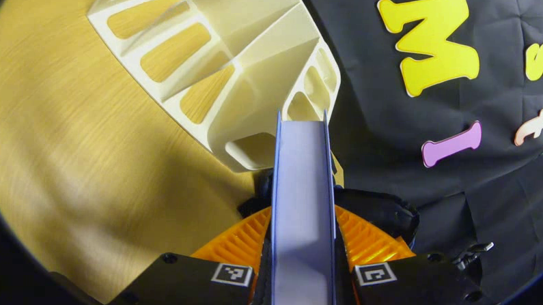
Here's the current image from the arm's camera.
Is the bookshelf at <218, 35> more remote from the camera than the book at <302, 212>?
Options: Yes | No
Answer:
Yes
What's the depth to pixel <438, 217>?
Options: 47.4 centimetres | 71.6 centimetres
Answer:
71.6 centimetres
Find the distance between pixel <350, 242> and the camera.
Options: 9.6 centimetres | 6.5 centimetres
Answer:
9.6 centimetres
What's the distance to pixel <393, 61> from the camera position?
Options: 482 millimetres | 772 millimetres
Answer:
482 millimetres
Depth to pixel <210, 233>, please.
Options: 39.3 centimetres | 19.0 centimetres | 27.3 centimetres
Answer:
27.3 centimetres
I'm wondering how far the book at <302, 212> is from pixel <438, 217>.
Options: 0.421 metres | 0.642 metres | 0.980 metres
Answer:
0.980 metres
